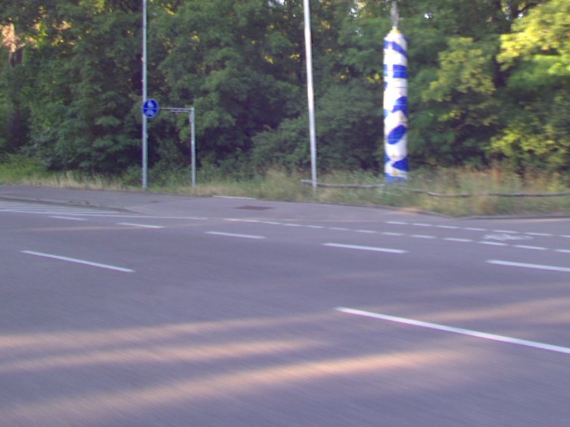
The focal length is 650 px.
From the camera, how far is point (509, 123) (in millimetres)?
20467

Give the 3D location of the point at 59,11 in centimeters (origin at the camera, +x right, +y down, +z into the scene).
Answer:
(-890, -775, 2527)

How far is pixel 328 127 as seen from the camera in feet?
73.4

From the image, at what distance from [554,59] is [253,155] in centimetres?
1125

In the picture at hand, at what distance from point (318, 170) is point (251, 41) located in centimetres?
648

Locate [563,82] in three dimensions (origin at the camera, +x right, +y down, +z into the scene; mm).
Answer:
(8887, -4033, 20160)

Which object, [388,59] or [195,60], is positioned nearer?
[388,59]

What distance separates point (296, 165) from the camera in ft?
76.4

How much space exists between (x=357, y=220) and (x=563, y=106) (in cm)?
857

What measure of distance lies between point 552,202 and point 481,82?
4197 mm

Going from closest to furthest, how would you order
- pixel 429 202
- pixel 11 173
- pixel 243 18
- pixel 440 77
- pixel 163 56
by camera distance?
pixel 429 202 < pixel 440 77 < pixel 243 18 < pixel 163 56 < pixel 11 173

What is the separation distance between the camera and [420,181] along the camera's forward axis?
60.1 ft

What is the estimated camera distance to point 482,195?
1587cm

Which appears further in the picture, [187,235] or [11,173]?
[11,173]

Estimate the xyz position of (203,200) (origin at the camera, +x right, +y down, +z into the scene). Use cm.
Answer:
(-261, -41, 2112)

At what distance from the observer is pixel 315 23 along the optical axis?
2528cm

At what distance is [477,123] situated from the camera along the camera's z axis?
65.5 ft

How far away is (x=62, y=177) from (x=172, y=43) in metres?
8.36

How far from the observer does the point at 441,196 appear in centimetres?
1661

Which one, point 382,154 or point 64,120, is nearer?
point 382,154

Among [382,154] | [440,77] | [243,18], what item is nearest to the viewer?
[440,77]

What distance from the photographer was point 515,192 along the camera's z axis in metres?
16.5

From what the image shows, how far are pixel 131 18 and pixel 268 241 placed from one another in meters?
18.5
